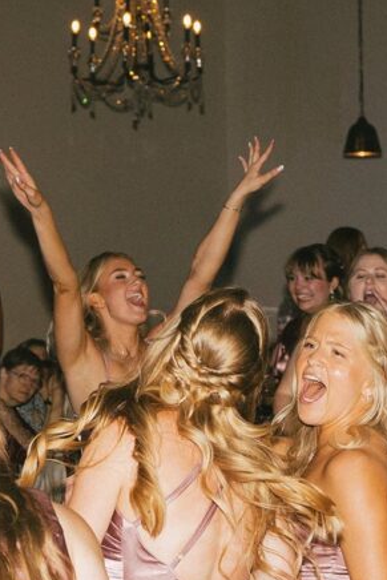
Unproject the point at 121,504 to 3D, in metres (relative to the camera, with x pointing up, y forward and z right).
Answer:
(-0.31, 2.44, -0.10)

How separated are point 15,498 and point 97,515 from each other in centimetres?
37

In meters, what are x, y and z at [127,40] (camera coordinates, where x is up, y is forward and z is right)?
(1.17, 7.98, -0.31)

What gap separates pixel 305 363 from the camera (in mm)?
2902

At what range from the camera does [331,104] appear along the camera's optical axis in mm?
11343

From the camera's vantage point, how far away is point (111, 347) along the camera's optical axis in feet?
13.8

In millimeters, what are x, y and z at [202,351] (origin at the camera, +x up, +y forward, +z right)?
(-94, 2560, 14)

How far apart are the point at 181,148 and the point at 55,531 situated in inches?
375

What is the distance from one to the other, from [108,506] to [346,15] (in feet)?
30.1

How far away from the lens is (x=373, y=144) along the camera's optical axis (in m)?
10.0

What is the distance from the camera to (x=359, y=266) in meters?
4.52

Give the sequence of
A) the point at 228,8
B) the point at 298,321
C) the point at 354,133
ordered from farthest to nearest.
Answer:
the point at 228,8 > the point at 354,133 > the point at 298,321

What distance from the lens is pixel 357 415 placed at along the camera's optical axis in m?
2.87

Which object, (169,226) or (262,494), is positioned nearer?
(262,494)

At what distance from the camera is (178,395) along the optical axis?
2.52 meters

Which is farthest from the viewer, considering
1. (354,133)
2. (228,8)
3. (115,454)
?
(228,8)

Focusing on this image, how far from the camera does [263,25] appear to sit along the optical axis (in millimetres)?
11701

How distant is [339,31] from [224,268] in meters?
1.77

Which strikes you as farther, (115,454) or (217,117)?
(217,117)

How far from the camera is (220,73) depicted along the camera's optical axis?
38.8 feet

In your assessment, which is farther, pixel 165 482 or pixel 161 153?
pixel 161 153

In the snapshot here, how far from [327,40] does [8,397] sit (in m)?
6.28

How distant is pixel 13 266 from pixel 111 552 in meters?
8.09
